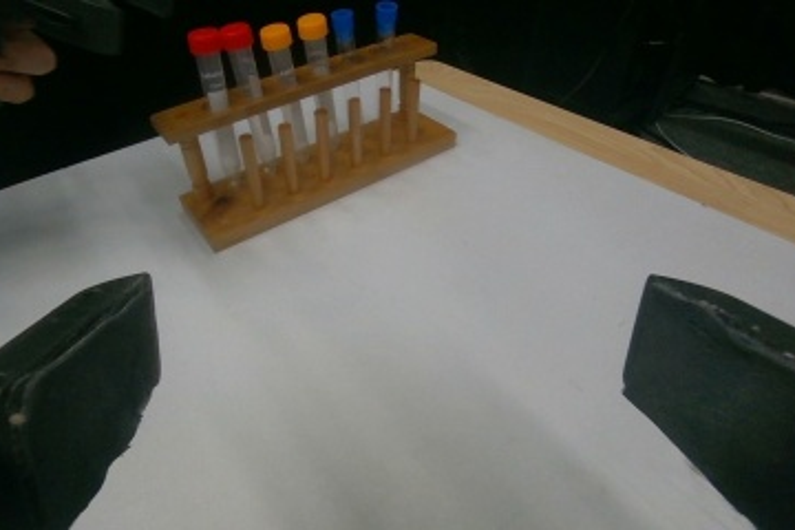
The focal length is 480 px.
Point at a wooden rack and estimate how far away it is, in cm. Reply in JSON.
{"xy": [239, 204], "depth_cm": 37.2}
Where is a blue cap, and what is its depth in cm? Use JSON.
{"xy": [347, 25], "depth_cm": 36.5}
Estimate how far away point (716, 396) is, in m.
0.07
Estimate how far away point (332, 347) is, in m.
0.29
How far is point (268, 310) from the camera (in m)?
0.31
